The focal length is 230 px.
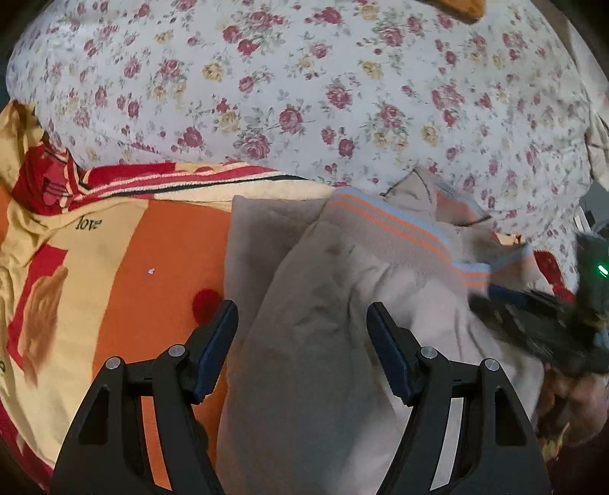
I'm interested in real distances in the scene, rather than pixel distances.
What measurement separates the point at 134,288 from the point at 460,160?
39.9 centimetres

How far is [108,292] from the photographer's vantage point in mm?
149

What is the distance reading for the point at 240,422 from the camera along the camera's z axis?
10.0cm

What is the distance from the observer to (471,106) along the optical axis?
22.0 cm

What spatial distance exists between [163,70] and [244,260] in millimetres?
245

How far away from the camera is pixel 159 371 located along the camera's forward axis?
6.0 centimetres

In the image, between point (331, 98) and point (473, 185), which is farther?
point (473, 185)

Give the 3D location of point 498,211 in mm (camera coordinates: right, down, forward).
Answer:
(338, -67, 296)

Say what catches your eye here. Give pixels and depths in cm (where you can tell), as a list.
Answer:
- beige-grey garment (324, 342)
- white quilt (304, 95): 21.0 cm
- orange cushion (456, 7)
- ribbed hem (400, 236)

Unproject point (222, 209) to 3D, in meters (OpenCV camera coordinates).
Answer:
(-0.083, -0.042, 0.234)

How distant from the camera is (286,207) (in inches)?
8.89

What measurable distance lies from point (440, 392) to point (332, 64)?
0.283 m

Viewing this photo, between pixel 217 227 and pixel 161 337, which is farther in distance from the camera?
pixel 217 227

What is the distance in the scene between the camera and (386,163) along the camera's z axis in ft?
0.834

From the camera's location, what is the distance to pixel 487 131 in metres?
0.235

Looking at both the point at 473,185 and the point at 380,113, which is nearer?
the point at 380,113

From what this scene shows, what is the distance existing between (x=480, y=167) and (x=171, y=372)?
39.7 cm

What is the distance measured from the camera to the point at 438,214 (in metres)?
0.270
